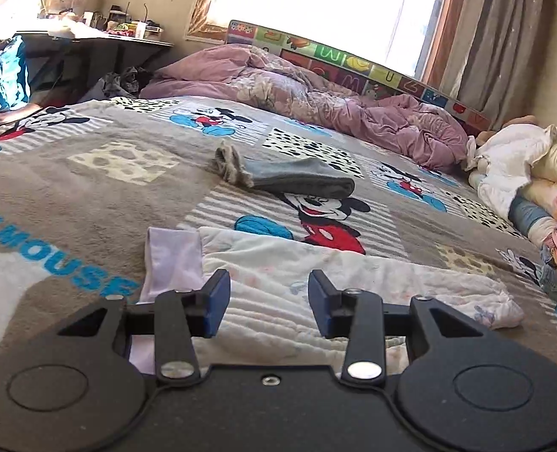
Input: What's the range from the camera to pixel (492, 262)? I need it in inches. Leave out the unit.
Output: 20.6
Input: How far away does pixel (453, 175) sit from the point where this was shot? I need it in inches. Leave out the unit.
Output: 55.2
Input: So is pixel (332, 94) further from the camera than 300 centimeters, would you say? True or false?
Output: false
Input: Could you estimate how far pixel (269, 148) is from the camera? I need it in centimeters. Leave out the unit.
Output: 75.2
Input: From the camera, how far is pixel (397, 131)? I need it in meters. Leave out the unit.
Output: 1.456
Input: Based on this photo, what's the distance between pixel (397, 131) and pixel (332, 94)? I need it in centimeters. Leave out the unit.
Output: 39.3
